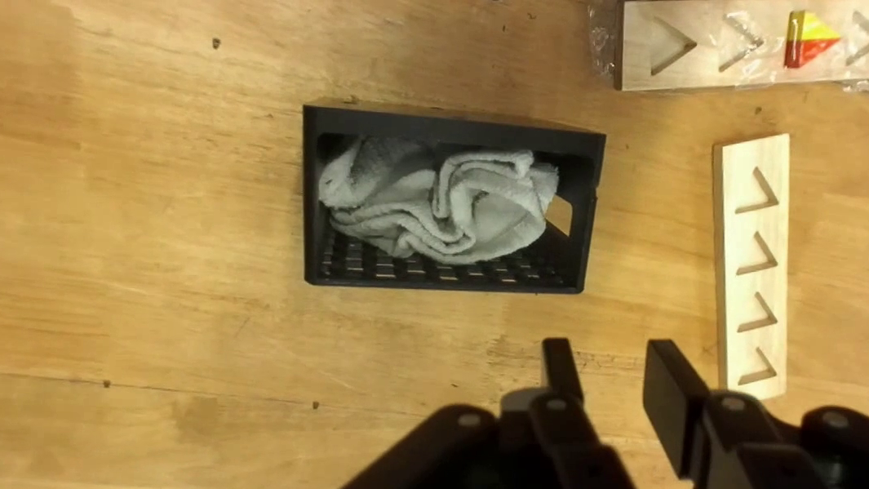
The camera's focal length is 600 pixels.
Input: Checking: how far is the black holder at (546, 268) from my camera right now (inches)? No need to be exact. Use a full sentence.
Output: From where the picture was taken, the black holder at (546, 268) is about 13 inches away.
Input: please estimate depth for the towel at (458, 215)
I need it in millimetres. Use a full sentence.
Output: The camera is separated from the towel at (458, 215) by 301 millimetres.
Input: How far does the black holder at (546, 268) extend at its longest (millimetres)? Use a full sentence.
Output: Lengthwise, the black holder at (546, 268) comes in at around 132 millimetres.
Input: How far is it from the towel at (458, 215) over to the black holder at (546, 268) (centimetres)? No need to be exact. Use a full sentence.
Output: In the real scene, the towel at (458, 215) and the black holder at (546, 268) are separated by 6 centimetres, point to point.
